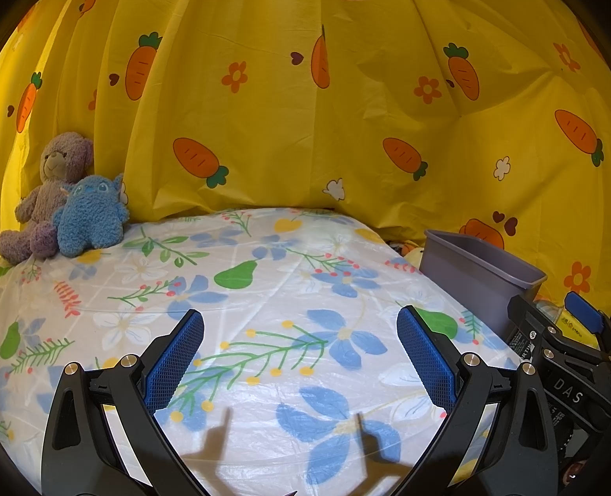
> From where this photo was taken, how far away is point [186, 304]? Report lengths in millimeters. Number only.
276
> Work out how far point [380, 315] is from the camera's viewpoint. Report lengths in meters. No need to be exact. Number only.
0.29
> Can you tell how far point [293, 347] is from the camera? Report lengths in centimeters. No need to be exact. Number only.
23
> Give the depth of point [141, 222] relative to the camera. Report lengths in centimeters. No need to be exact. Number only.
47
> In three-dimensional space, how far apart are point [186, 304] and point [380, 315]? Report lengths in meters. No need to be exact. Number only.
0.25
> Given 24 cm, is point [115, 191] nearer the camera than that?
No
